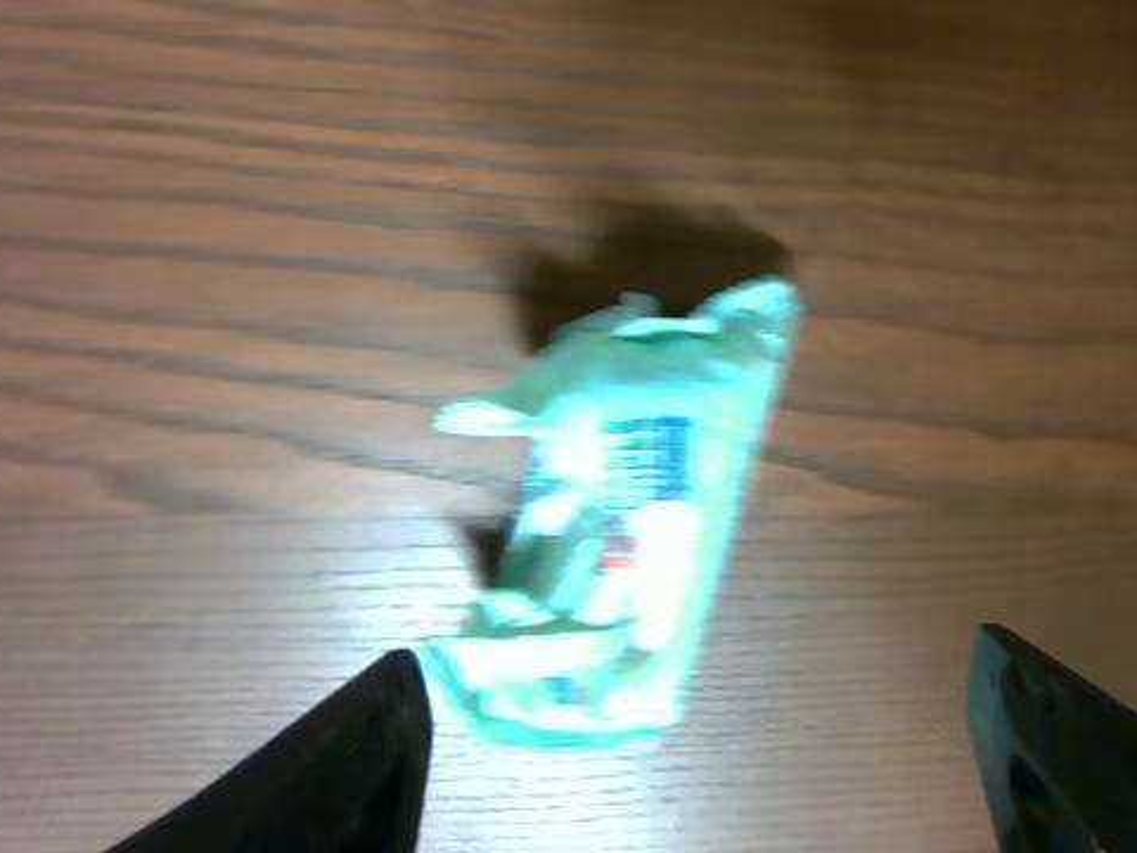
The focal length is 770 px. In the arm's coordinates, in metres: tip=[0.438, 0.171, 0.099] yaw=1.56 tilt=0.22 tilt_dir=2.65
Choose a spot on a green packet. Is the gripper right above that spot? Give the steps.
Green packet: at (640, 401)
Going straight down, the gripper lands at: (645, 523)
Gap right in the image ≈ -0.001 m
Gap up in the image ≈ 0.025 m
Image right, in the arm's axes = (cos(yaw), sin(yaw)) = (cos(1.56), sin(1.56)) = (0.011, 1.000)
Image up, in the arm's axes = (-sin(yaw), cos(yaw)) = (-1.000, 0.011)
Move = gap right · image right + gap up · image up = -0.001 · (0.011, 1.000) + 0.025 · (-1.000, 0.011) = (-0.025, -0.001) m
Goal = tip + move = (0.438, 0.171) + (-0.025, -0.001) = (0.413, 0.170) m
Length of the move = √((-0.025)² + (-0.001)²) = 0.025 m
Lined up (within 0.02 m)? 0.025 ≥ 0.02, so no
